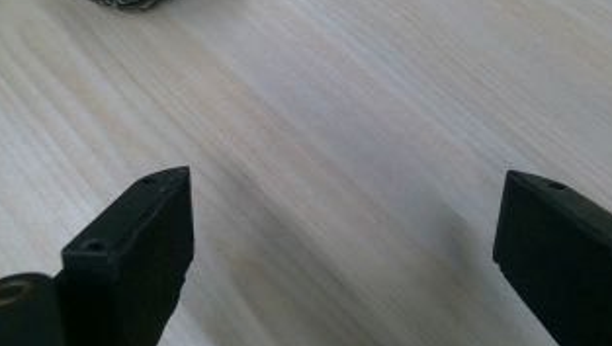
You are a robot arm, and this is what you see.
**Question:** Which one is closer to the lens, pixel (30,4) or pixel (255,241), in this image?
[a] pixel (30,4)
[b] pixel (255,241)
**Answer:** b

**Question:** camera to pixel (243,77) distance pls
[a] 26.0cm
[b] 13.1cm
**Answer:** b

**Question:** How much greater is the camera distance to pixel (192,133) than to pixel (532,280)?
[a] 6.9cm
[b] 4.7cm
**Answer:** b

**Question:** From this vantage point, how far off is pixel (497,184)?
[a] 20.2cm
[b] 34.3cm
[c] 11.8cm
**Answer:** c

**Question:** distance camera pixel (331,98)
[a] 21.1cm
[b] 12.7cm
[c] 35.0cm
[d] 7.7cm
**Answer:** b

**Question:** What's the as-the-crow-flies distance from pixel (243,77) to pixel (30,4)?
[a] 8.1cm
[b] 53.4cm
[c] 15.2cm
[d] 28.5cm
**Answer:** a

